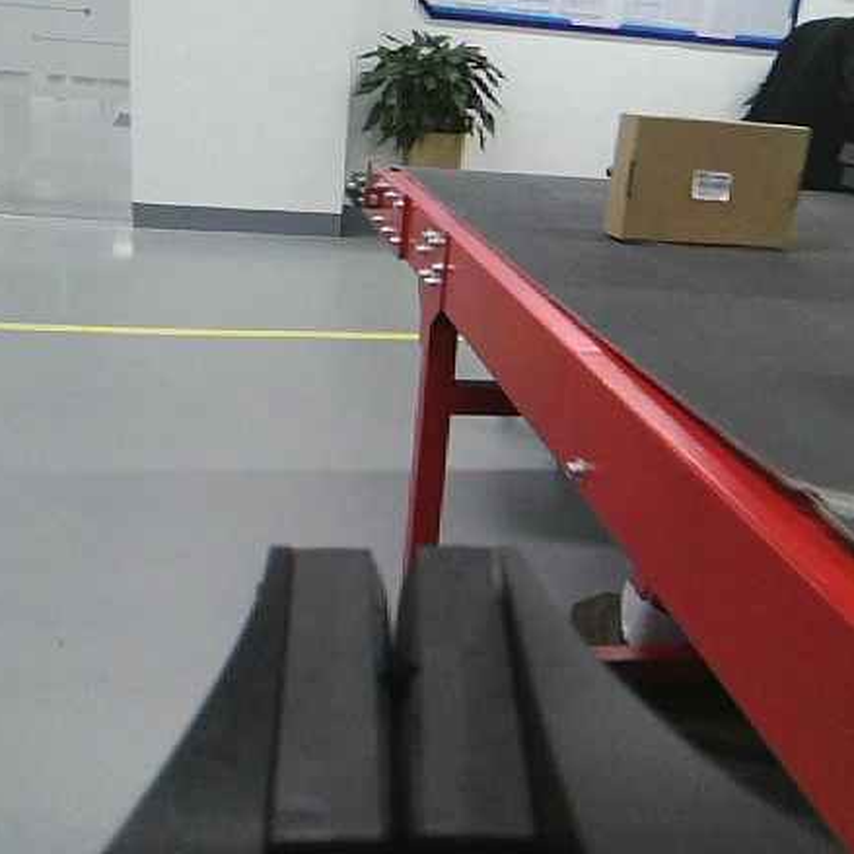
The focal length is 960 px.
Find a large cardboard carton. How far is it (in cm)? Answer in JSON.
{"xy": [697, 181], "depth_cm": 102.2}
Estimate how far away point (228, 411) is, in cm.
247.1
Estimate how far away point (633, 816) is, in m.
0.075
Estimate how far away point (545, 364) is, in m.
0.849
